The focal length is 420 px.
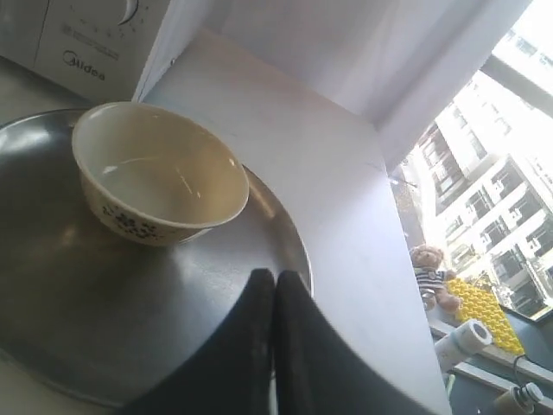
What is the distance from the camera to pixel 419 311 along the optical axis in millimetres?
439

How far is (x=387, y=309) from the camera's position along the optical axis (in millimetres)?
416

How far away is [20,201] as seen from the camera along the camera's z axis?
28.6 cm

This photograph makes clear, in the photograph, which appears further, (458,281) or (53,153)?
(458,281)

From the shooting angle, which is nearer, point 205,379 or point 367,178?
point 205,379

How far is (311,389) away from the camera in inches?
2.55

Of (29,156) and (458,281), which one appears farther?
(458,281)

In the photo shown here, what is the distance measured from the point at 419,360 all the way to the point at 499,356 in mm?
1484

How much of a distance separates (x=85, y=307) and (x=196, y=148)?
16.3 centimetres

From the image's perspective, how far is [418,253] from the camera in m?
1.80

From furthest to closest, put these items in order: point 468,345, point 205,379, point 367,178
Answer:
point 468,345 → point 367,178 → point 205,379

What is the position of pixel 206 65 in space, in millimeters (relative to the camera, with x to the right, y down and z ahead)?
(-98, -179, 615)

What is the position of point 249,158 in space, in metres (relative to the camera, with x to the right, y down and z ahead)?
(-0.030, -0.036, 0.490)

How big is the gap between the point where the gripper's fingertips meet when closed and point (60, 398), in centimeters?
17.0

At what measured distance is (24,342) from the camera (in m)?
0.23

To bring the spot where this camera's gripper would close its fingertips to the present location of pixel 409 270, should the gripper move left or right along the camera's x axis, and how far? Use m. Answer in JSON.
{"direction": "right", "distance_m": 0.153}

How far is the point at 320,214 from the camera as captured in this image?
1.572 feet

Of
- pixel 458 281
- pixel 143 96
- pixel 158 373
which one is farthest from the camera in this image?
pixel 458 281

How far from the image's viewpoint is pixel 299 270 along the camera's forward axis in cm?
36.6

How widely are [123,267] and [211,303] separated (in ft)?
0.22

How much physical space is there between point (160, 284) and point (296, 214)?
19.0 cm

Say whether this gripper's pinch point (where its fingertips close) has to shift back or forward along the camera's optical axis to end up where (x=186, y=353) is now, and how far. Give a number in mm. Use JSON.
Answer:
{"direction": "forward", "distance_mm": 153}

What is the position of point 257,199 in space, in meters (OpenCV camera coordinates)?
(-0.018, 0.009, 0.416)

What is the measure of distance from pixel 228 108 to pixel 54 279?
1.117 ft

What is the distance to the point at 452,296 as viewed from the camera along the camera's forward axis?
1.65 meters

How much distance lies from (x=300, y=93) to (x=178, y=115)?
1.254 feet

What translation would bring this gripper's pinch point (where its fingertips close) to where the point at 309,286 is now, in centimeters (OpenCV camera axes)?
(2.9, 4.8, 23.2)
